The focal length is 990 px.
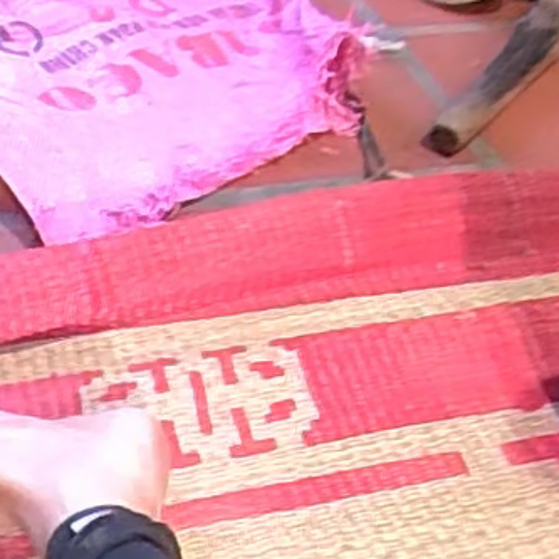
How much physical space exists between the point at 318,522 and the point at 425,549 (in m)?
0.061

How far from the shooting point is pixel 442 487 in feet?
1.945

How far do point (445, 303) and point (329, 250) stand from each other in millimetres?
88

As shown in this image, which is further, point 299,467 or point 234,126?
point 234,126

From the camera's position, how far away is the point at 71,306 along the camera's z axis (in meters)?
0.617

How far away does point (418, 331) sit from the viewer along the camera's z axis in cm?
66.4

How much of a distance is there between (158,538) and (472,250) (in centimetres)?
37.2

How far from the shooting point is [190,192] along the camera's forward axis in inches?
29.37

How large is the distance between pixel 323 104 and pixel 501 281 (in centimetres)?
21.6

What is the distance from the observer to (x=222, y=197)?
75.5cm

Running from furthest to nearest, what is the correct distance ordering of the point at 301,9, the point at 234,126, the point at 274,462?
the point at 301,9 > the point at 234,126 > the point at 274,462

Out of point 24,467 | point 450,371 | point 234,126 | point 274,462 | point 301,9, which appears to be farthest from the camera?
point 301,9

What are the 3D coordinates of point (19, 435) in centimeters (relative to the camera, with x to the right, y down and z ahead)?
(-13.4, 8.0, 50.5)

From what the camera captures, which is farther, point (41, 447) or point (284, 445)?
point (284, 445)

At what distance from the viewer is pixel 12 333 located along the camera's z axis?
1.981 feet

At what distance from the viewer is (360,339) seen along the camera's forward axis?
651 mm

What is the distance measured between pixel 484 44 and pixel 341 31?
21.9 cm

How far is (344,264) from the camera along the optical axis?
69.3 cm

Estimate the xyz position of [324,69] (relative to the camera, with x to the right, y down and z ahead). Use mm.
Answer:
(38, -175, 818)

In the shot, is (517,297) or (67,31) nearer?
(517,297)

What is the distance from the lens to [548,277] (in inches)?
29.05

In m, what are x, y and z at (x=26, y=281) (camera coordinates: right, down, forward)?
(-0.157, 0.001, 0.605)

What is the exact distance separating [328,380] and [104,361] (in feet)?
0.464
